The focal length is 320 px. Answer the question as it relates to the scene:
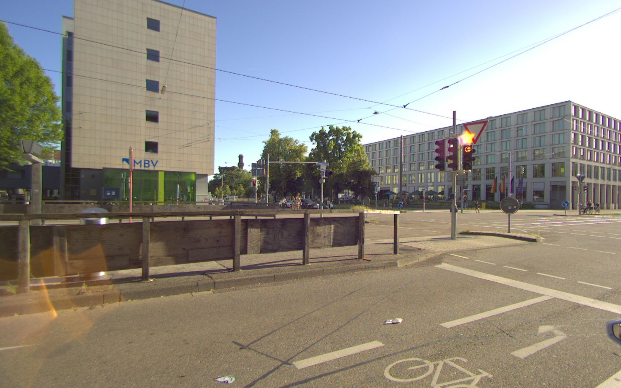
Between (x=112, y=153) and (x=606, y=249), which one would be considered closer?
(x=606, y=249)

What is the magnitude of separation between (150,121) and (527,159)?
265 ft

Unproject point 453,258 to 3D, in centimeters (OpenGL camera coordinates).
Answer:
(337, -144, -764)

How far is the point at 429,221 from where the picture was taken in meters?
19.0

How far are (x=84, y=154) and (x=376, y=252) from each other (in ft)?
117

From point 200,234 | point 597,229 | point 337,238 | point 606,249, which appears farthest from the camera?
point 597,229

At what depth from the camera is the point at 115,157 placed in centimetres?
3392

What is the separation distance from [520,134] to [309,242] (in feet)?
291

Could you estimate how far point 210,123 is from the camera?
3887cm

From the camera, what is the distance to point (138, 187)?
102 ft

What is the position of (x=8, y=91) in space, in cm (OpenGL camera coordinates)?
(-2186, 721, -2290)

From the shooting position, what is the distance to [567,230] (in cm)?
1450

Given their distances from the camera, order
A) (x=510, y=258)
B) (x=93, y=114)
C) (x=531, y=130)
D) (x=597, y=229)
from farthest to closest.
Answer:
(x=531, y=130) → (x=93, y=114) → (x=597, y=229) → (x=510, y=258)

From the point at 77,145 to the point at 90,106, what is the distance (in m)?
4.04

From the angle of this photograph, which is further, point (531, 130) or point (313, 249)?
point (531, 130)

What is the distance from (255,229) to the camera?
587 cm

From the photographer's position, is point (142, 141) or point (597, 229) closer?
point (597, 229)

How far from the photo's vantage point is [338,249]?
814 cm

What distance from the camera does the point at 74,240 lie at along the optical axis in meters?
4.52

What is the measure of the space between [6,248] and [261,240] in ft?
11.6

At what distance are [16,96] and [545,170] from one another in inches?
3533

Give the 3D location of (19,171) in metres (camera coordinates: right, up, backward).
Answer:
(-51.59, 4.23, -55.98)

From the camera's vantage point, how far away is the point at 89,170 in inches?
1301
